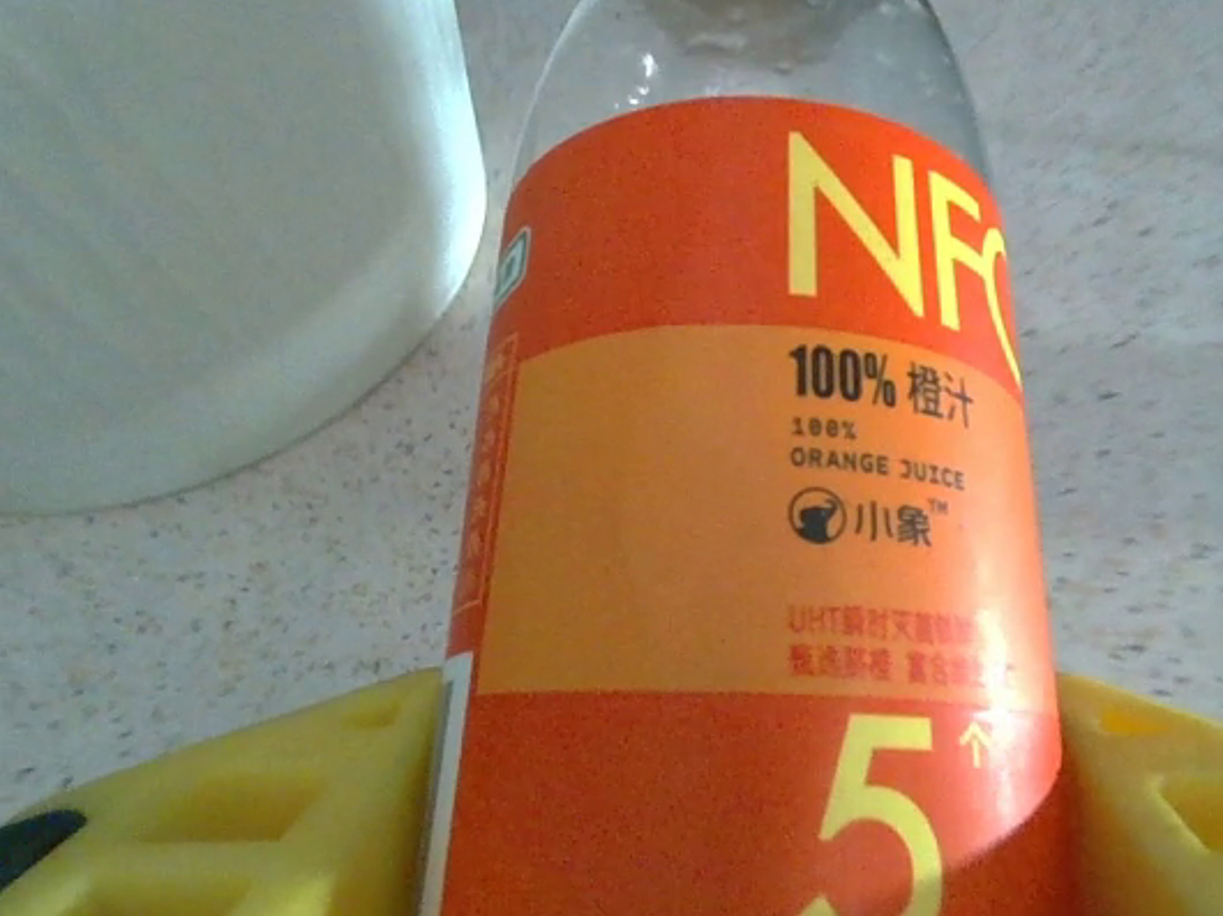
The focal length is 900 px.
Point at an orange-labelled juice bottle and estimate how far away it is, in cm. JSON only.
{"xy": [755, 490], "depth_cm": 7.1}
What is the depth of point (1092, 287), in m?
0.30
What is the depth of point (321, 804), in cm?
6.6
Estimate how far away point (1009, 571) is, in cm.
7.9
